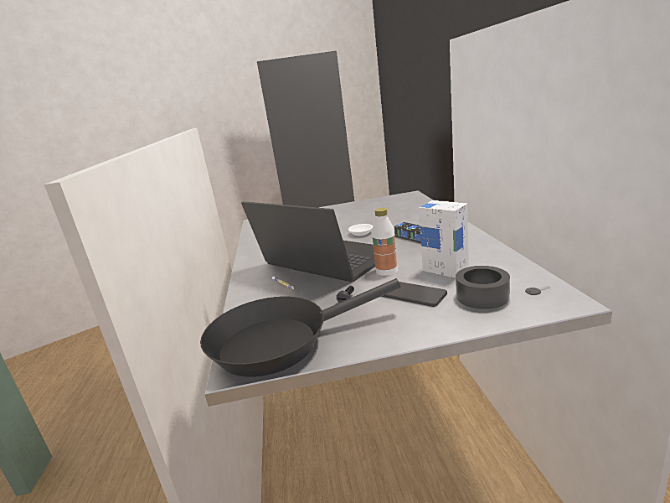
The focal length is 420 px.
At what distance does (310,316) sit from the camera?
86.6 centimetres

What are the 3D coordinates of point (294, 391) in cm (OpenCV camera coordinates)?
(-20.5, 70.4, 209.9)

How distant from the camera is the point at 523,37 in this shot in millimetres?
1162

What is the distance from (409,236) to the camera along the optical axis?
125.3 cm

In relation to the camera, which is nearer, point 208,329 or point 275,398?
point 208,329

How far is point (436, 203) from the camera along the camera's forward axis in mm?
996

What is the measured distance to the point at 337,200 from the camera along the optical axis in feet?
9.10

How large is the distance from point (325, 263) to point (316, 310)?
23.0 centimetres

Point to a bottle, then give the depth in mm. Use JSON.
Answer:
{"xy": [383, 244], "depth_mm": 1020}

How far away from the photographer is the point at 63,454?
6.243 feet

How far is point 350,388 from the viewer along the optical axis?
2.06 meters

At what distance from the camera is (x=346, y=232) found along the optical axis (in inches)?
55.30

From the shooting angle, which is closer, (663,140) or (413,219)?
(663,140)

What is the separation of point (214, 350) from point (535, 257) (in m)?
1.00

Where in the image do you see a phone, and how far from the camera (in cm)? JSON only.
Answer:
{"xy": [418, 294], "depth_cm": 91.8}

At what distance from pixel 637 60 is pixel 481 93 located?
2.145 feet

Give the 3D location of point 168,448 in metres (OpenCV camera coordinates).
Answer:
(-0.306, 0.362, 0.765)

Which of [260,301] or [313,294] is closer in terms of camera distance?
[260,301]

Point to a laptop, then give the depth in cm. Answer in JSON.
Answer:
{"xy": [307, 241], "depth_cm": 105.1}

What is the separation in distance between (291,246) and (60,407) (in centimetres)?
194.9
